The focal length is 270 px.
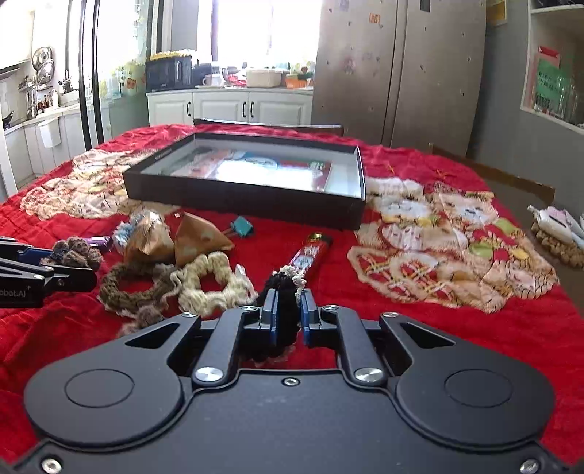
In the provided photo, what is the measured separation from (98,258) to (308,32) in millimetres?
2256

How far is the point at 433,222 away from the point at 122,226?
0.382m

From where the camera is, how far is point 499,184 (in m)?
0.550

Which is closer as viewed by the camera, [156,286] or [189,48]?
[156,286]

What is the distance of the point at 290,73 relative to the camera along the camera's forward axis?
5.799 feet

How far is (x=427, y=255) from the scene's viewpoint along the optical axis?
0.267 m

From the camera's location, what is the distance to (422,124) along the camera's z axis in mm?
1256

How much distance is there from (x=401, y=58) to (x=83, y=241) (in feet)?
4.830

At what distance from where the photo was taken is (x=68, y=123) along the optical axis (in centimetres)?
182.4

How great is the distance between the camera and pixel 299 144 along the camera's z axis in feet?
1.552

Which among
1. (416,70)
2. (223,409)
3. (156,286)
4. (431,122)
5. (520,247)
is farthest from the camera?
(431,122)

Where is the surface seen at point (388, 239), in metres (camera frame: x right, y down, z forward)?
(0.110, 0.011, 0.292)

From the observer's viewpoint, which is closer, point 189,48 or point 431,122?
point 431,122

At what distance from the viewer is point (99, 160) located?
1.550ft

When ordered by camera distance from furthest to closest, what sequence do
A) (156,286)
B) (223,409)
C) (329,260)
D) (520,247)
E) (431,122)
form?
(431,122)
(520,247)
(329,260)
(156,286)
(223,409)

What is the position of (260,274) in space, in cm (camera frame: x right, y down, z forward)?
(-2.6, 3.9, 23.6)

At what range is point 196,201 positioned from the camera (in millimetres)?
319

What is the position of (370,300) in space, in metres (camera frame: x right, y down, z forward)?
(0.066, 0.059, 0.213)

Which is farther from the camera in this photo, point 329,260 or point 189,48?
point 189,48

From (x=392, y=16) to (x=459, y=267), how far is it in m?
1.374

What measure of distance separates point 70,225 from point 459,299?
0.459 metres

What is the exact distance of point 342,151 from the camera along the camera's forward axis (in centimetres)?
46.3

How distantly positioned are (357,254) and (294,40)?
2196mm
